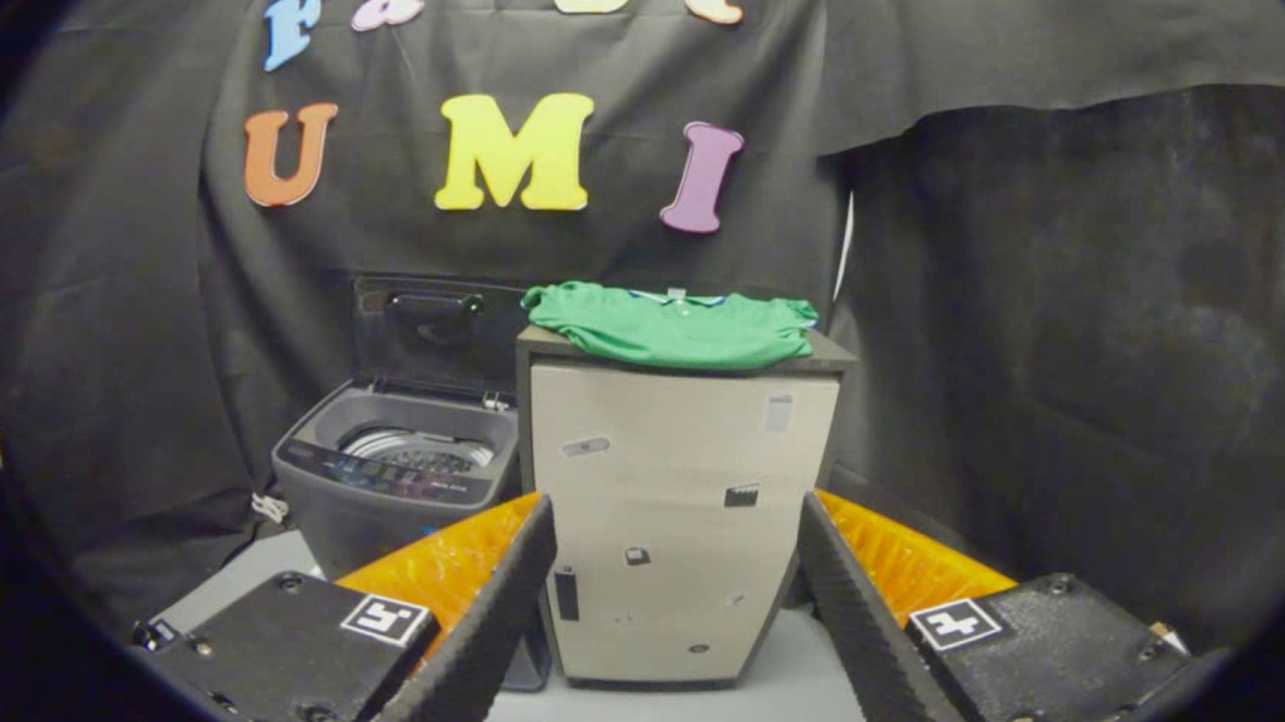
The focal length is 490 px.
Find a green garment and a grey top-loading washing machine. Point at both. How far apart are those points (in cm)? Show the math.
Green garment: at (676, 325), depth ≈ 57.7 cm
Grey top-loading washing machine: at (393, 483), depth ≈ 51.8 cm
Offset in the image plane ≈ 43.1 cm
Depth offset = 57.7 − 51.8 = 5.9 cm
Straight-line distance = √(offset in the image plane² + depth offset²) = √(43.1² + 5.9²) = 43.5 cm
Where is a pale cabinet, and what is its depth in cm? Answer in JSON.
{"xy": [676, 517], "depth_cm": 55.5}
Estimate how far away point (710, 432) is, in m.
0.52
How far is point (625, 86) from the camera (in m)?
1.01
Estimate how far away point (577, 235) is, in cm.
109.8
